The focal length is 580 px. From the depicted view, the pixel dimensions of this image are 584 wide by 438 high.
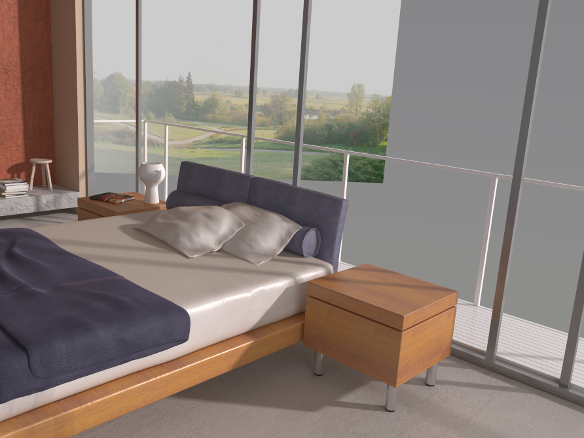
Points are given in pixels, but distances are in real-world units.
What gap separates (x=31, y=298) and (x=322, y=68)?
21766mm

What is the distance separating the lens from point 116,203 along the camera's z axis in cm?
482

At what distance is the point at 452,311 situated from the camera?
322 cm

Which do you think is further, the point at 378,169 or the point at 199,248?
the point at 378,169

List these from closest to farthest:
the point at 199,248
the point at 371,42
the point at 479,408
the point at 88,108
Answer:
the point at 479,408
the point at 199,248
the point at 88,108
the point at 371,42

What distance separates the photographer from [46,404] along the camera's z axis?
2.34 m

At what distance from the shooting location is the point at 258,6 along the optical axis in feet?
14.8

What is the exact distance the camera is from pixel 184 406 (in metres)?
2.95

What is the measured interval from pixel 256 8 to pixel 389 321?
2779 millimetres

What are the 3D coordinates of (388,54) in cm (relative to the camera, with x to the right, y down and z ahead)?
(390, -666, 2352)

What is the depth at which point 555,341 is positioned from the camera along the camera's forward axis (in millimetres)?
3860

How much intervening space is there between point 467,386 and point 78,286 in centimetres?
221

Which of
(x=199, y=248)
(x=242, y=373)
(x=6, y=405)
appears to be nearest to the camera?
(x=6, y=405)

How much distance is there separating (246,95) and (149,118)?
3943mm

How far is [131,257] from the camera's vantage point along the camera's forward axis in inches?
135

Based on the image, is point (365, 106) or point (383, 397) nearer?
point (383, 397)

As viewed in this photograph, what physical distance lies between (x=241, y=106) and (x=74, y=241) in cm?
2012

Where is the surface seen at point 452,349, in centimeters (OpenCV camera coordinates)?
(102, 83, 371)

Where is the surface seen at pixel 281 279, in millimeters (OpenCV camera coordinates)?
(-61, 340, 3242)

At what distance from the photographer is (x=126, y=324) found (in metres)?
2.50

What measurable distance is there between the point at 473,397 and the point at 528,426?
33 centimetres

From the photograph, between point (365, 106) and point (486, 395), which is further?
point (365, 106)

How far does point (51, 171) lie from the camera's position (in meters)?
6.92
